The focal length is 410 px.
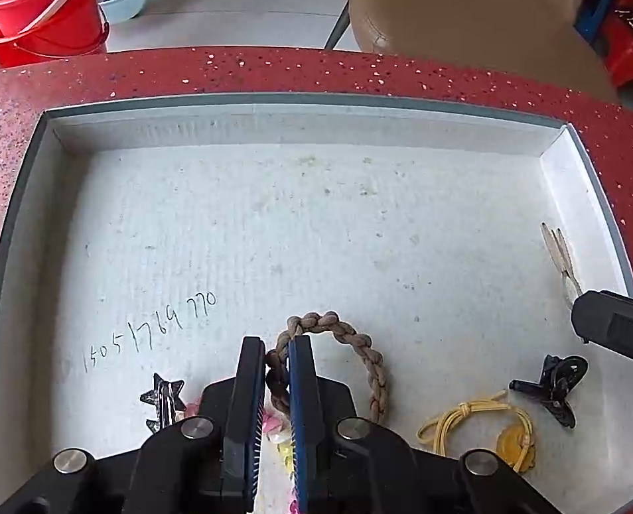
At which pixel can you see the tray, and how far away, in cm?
(22, 215), 14.1 cm

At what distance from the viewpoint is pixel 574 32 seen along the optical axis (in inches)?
22.75

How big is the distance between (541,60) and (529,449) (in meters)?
0.578

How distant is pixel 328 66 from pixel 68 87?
0.552ft

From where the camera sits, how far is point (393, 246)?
0.186m

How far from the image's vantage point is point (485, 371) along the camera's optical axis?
16.8cm

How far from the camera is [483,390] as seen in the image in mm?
164

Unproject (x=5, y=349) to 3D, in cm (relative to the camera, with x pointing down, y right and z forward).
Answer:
(3.8, -11.9, 12.3)

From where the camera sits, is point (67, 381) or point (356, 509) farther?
point (67, 381)

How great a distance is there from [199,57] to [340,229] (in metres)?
0.149

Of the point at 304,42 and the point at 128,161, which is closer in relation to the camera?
the point at 128,161

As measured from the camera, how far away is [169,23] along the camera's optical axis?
1.024 meters

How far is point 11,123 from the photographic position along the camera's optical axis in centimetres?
19.1

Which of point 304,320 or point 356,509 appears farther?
point 304,320

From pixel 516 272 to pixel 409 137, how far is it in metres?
0.089

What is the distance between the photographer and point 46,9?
0.571 metres

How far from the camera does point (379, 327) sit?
169 mm

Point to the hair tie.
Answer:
[472, 420]

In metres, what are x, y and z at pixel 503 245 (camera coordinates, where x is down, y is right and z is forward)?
(-0.005, 0.098, 0.197)
